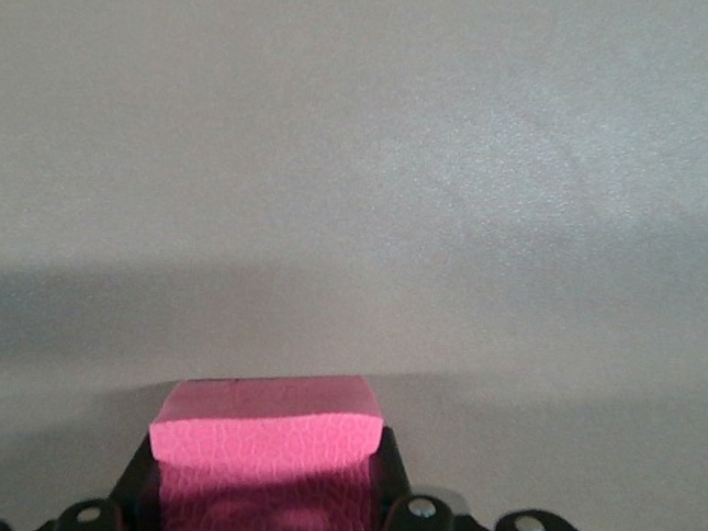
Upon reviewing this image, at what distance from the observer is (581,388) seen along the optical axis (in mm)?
205

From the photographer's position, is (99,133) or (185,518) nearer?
(185,518)

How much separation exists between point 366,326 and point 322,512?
75 millimetres

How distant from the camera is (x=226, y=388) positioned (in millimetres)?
176

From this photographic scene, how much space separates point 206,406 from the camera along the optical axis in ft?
0.486

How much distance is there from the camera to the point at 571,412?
0.205 metres

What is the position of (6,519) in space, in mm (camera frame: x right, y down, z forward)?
(-117, 86, 192)

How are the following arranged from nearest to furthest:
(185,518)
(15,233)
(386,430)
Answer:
1. (185,518)
2. (386,430)
3. (15,233)

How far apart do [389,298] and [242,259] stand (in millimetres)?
51

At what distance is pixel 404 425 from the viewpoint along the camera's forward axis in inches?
7.92

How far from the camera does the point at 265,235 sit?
194 millimetres

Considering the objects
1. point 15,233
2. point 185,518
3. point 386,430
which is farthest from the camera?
point 15,233

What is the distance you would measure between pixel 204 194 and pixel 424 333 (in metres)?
0.087

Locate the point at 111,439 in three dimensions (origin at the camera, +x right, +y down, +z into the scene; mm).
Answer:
(-82, 59, 193)

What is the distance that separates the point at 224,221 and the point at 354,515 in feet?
0.334

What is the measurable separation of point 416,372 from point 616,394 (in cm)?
6.8

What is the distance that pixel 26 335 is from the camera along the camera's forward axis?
0.622 feet

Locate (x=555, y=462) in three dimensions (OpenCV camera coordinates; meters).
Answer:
(0.068, 0.066, 0.205)

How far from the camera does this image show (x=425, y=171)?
0.197 meters

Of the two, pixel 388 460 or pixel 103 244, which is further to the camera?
pixel 103 244

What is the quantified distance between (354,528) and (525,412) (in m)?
0.091

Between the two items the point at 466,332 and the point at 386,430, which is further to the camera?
the point at 466,332

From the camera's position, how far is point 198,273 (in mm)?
193
